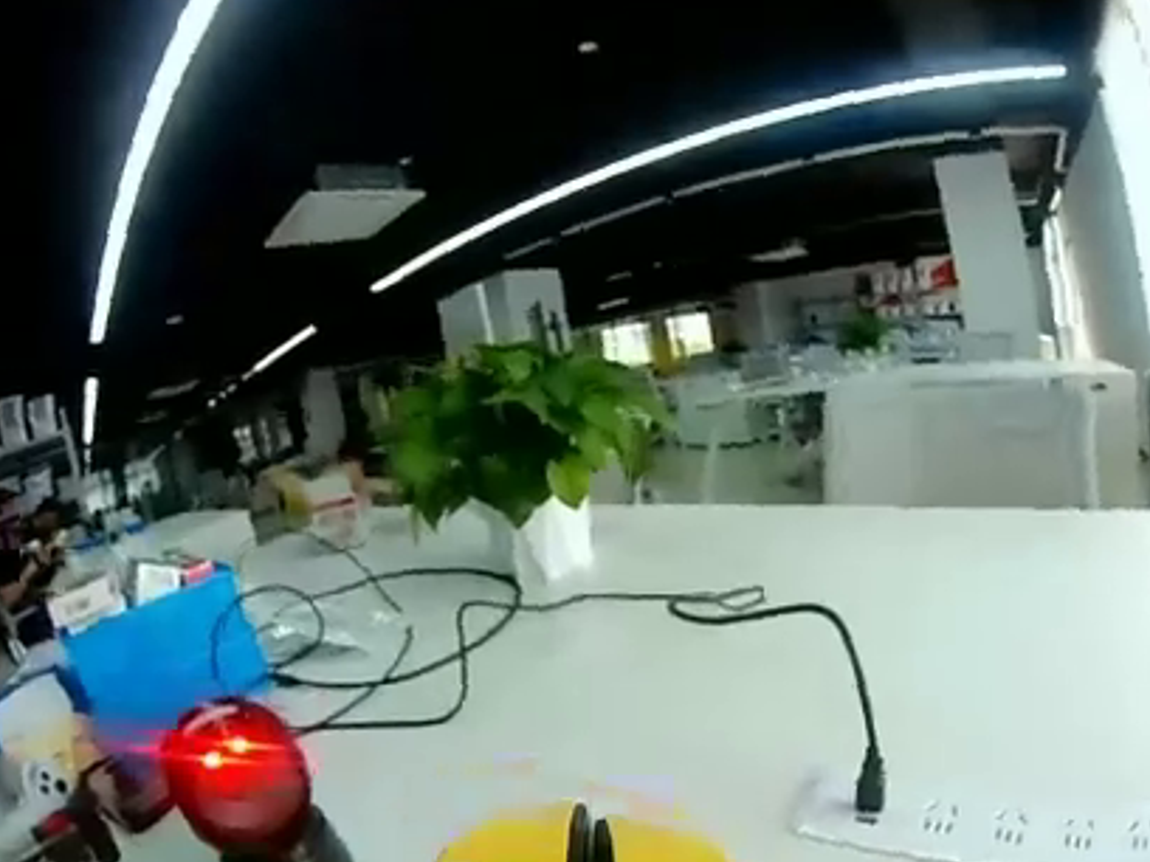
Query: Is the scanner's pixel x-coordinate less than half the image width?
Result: Yes
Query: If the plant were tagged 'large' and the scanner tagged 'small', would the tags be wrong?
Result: No
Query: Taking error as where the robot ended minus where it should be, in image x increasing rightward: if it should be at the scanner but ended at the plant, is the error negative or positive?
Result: Positive
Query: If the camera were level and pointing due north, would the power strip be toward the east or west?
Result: East
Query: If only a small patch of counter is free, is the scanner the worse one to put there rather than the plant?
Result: No
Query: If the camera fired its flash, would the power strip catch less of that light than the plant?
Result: No
